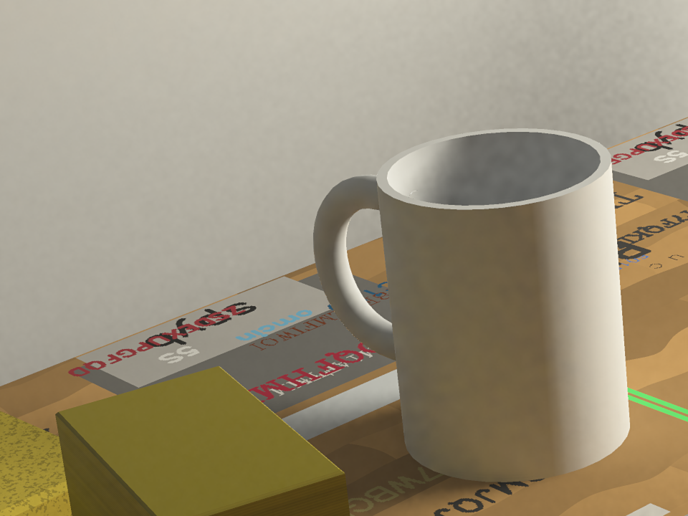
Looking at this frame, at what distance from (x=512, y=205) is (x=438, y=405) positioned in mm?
65

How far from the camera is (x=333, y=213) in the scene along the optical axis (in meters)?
0.708

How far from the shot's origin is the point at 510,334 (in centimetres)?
65.1

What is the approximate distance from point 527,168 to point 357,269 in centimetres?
14.3

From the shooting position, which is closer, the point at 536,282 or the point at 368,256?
the point at 536,282

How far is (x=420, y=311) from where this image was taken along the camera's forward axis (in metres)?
0.660

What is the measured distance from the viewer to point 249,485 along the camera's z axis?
0.529 m

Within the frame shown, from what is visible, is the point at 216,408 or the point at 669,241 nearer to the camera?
the point at 216,408

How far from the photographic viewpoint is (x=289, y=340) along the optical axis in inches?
30.62

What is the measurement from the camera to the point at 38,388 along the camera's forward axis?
763mm

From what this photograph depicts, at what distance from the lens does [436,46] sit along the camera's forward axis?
110.4 centimetres

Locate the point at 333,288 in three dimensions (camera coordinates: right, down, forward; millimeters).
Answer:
(-3, 9, 720)

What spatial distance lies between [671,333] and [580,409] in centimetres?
9.5

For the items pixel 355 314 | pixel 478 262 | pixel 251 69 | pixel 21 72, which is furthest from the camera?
pixel 251 69

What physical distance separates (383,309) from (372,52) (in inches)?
12.10

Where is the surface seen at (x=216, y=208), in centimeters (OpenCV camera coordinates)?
(-5.6, -2.1, 104.5)

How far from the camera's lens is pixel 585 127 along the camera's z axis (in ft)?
3.862

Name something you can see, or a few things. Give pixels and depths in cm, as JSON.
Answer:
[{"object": "mug", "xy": [492, 299], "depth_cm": 64.8}]
